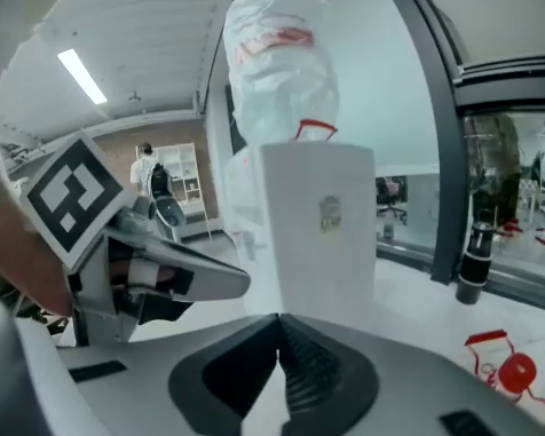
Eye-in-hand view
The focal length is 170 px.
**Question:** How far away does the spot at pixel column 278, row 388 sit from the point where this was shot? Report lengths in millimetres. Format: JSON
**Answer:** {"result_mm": 324}

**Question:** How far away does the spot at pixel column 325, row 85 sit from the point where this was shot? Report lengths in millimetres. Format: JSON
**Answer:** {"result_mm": 280}

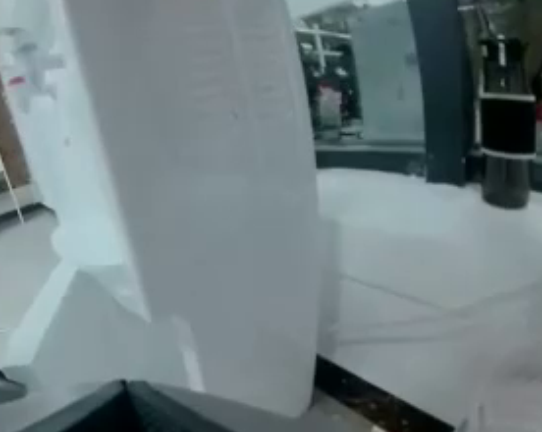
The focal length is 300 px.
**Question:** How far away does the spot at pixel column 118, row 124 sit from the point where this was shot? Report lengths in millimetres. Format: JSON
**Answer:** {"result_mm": 194}

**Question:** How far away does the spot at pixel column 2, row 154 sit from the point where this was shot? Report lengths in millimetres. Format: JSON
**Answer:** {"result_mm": 2246}

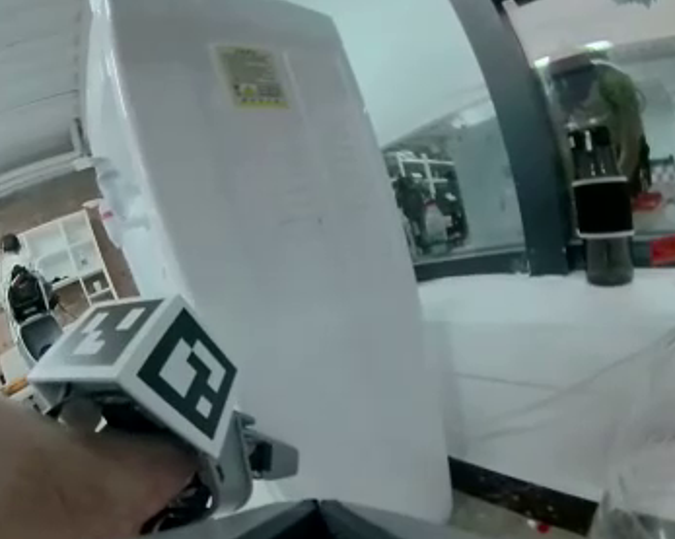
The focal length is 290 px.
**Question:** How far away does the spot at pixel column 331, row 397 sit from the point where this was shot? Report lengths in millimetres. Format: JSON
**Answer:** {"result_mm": 269}

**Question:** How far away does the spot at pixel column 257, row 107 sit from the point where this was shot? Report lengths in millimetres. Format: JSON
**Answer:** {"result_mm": 260}

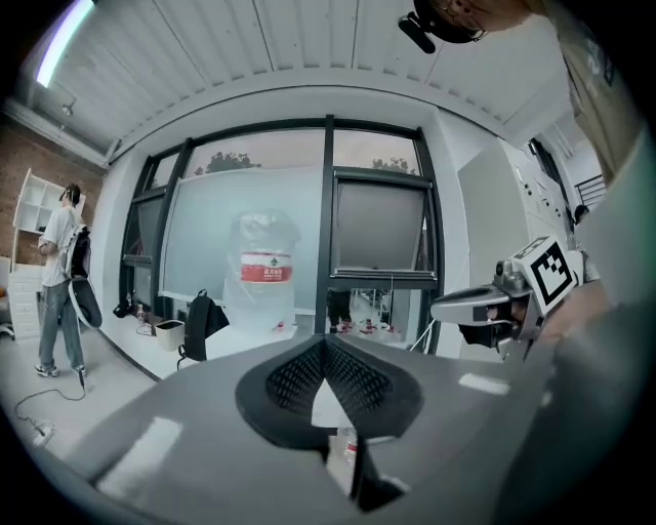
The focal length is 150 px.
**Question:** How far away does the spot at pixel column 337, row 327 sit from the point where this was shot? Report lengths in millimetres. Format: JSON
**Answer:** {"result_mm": 1270}

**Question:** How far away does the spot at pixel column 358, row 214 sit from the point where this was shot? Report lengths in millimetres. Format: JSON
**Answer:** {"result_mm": 1263}

